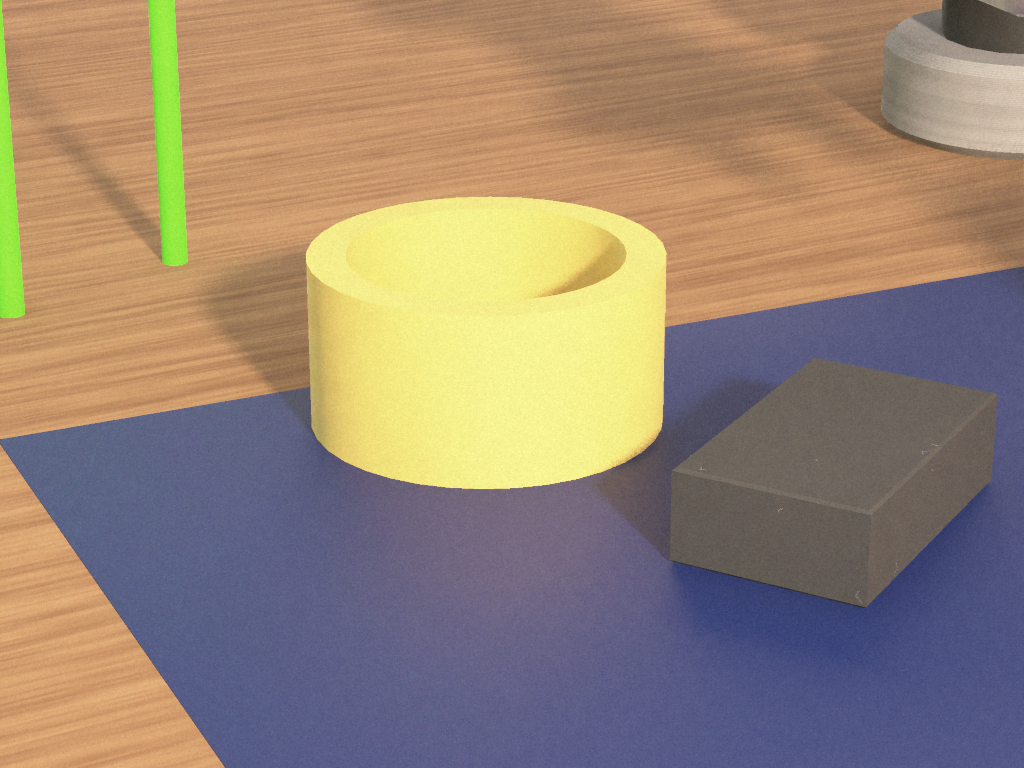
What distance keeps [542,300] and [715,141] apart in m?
0.311

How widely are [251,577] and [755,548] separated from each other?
12.2 centimetres

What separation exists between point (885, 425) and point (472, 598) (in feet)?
0.377

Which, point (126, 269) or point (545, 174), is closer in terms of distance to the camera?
point (126, 269)

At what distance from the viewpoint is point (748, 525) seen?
0.626 meters

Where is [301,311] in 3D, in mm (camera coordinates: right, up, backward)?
(-65, 22, -805)

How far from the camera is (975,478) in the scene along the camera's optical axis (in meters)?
0.672

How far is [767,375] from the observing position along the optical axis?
755 millimetres

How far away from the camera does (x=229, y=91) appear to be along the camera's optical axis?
3.392 ft

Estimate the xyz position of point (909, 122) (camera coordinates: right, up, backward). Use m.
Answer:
(0.146, 0.096, -0.963)

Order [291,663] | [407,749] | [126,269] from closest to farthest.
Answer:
1. [407,749]
2. [291,663]
3. [126,269]

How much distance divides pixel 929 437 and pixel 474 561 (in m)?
0.117

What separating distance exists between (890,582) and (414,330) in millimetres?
137

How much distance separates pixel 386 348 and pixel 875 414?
12.6 centimetres

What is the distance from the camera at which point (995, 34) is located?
950mm

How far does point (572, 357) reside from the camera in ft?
2.210

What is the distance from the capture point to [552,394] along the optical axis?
0.675m

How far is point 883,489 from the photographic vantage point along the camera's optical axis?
2.033ft

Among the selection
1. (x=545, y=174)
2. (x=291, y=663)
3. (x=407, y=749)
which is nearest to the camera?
(x=407, y=749)

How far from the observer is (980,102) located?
36.99 inches

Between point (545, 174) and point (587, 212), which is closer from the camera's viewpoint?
point (587, 212)

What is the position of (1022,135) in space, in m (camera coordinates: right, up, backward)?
(0.183, 0.089, -0.940)
